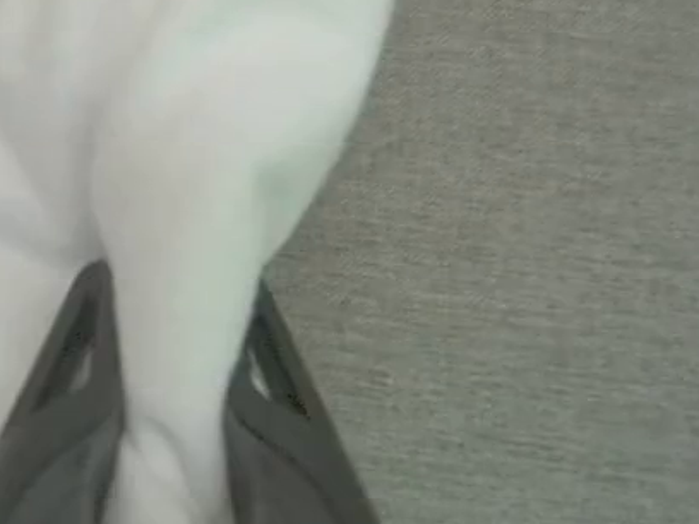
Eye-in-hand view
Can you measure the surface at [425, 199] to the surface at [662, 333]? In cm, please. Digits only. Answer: 4.2
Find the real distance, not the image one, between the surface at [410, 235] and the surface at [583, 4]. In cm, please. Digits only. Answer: 5.1
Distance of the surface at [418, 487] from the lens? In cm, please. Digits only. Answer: 14.1
